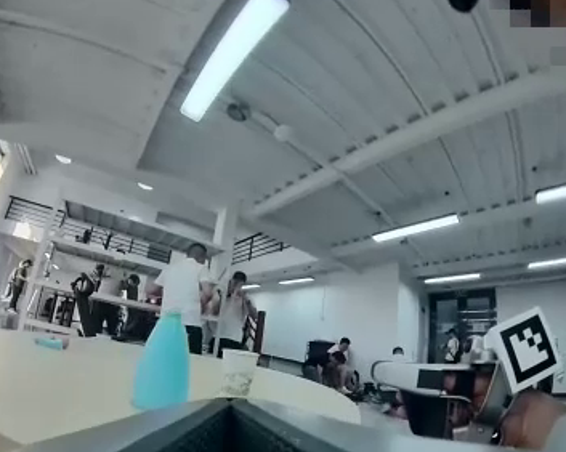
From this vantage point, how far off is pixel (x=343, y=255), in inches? Around 195.7 in.
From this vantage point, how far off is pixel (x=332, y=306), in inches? Around 210.4 in.
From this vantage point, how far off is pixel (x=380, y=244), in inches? Around 177.6 in.
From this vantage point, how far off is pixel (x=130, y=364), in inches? Around 17.4 in.
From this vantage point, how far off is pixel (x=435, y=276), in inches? Around 206.6 in.
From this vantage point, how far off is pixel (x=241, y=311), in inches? Around 103.2 in.
